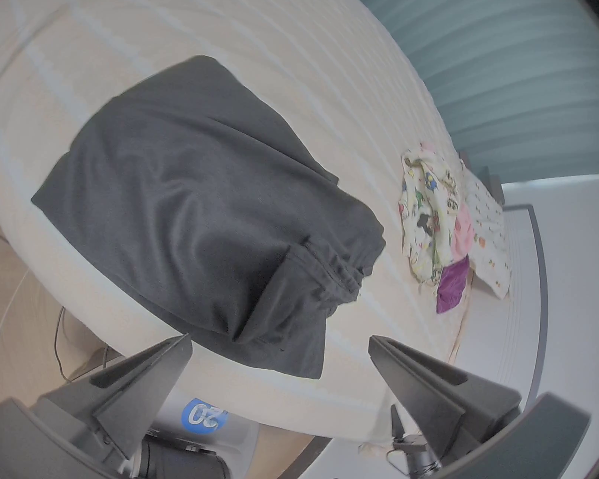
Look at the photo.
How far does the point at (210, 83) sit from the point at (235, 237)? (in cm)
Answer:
Approximately 14.2 cm
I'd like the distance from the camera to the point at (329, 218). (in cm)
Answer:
Approximately 21.3 cm
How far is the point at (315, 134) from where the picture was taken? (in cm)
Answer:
Approximately 23.4 cm
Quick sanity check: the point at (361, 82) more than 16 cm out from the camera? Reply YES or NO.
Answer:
YES
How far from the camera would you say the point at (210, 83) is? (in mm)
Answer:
Approximately 133 mm
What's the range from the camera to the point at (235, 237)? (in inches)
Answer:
Approximately 5.8 in
